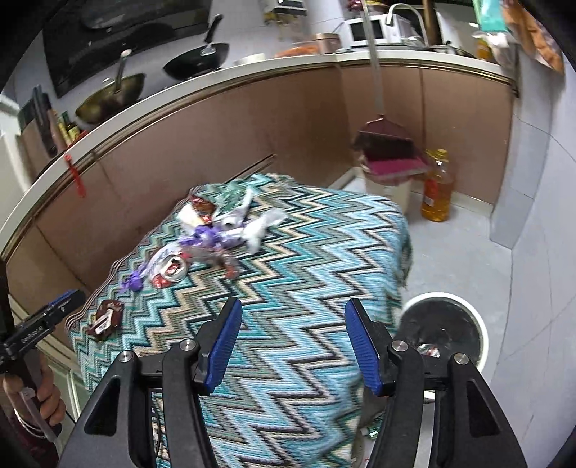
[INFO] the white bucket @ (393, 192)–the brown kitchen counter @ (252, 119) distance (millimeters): 658
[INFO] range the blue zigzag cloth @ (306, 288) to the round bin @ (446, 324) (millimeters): 434
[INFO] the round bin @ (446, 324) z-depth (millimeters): 444
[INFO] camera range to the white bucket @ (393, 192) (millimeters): 892
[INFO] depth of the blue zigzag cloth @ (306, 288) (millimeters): 287
